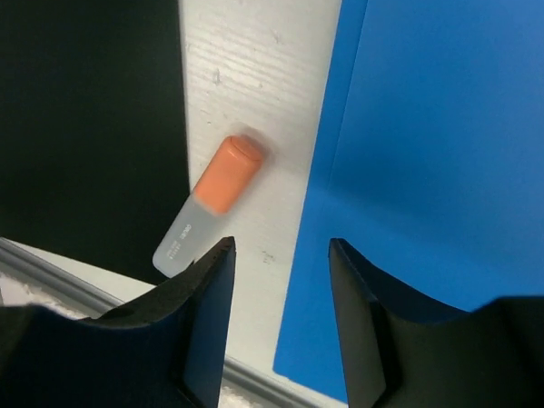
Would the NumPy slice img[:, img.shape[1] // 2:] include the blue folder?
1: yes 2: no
1
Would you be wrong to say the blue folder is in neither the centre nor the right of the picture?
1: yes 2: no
1
